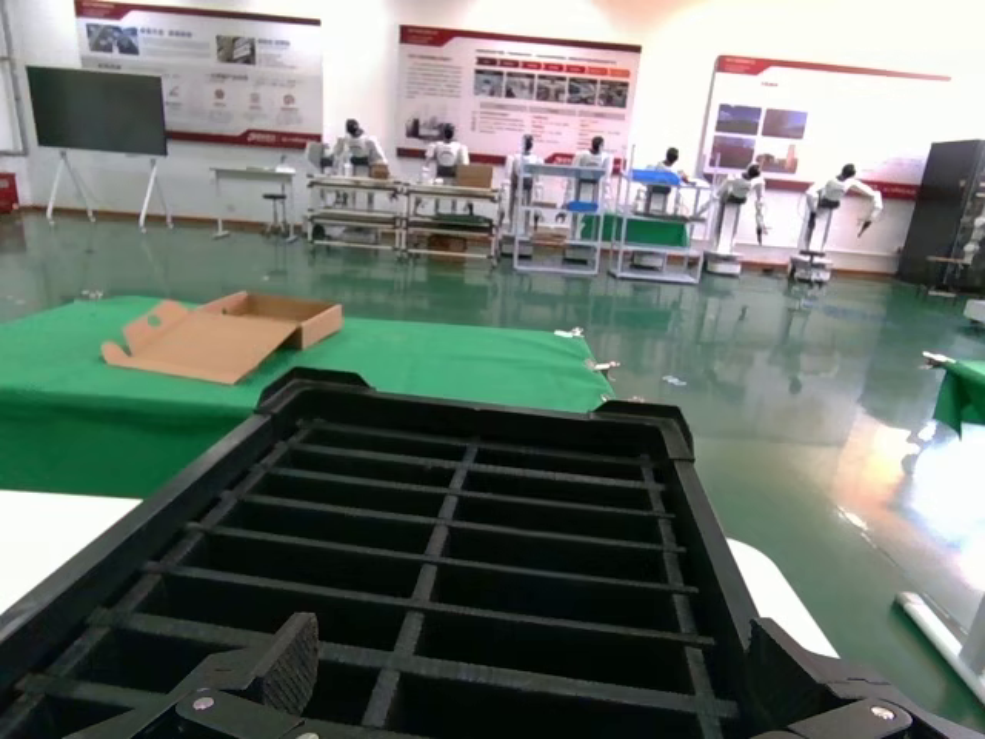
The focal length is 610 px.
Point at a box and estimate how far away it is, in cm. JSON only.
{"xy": [313, 319], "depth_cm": 122.1}
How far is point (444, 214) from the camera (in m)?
6.498
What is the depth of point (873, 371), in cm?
452.6
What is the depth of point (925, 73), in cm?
719.8
